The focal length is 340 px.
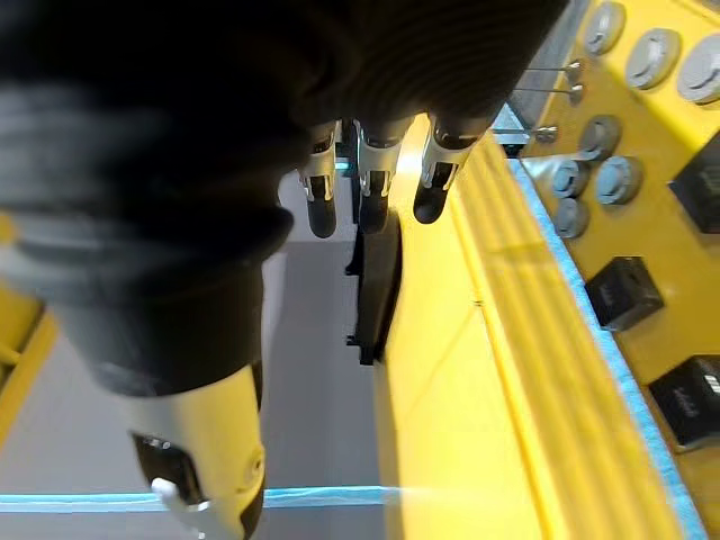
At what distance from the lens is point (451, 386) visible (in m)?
0.306

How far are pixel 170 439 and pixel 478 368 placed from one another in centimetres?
23.1

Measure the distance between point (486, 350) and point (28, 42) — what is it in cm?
25.8

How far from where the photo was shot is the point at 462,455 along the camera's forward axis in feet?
0.910

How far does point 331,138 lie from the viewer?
0.333 feet

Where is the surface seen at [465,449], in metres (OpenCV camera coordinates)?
(0.094, 0.135, 0.275)

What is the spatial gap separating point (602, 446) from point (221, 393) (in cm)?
22.5

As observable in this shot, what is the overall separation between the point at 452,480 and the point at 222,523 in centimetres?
26.9

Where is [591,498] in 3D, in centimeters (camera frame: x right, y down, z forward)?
(13.1, 11.7, 18.1)

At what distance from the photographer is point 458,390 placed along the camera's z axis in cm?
29.1

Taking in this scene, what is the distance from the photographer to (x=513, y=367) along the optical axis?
8.63 inches

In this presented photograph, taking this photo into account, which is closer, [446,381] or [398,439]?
[446,381]

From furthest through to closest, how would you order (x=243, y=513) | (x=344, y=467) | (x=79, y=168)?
(x=344, y=467), (x=243, y=513), (x=79, y=168)

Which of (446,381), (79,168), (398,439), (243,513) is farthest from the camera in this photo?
(398,439)

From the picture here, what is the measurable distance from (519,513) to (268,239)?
0.233 meters

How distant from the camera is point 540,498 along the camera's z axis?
185 mm

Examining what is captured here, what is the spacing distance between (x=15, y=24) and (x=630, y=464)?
0.951 feet

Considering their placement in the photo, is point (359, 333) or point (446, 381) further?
point (359, 333)

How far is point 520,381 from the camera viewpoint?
21.2 centimetres

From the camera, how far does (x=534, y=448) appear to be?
7.63 inches

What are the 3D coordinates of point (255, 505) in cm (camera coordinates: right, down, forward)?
(-2.7, 6.3, 9.6)

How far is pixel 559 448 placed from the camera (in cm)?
19.1
